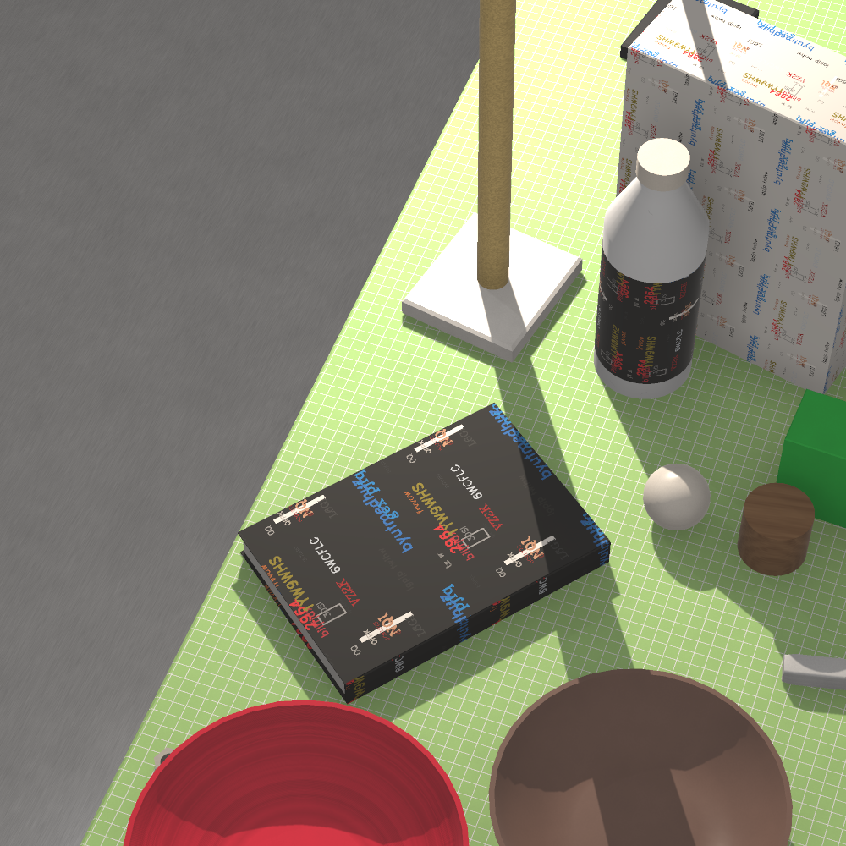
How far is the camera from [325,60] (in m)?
2.617

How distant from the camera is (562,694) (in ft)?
3.943

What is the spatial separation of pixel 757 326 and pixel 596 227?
0.510ft

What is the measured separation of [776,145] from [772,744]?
337 millimetres

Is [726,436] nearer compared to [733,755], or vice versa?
[733,755]

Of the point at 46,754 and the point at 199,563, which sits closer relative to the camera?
the point at 46,754

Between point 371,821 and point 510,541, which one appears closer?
point 371,821

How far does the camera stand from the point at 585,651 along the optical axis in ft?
4.120

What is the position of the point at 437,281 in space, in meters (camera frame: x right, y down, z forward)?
(0.010, -0.092, 1.413)

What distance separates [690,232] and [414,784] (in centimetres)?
35.7

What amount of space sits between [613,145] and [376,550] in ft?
1.270

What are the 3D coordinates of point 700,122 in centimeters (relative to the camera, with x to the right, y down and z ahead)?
(16.0, -17.4, 126.4)

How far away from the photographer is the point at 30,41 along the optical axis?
104.11 inches

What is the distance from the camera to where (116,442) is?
2264 millimetres

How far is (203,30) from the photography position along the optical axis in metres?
2.653

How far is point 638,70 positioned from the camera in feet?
4.151

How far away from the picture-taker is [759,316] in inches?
53.16
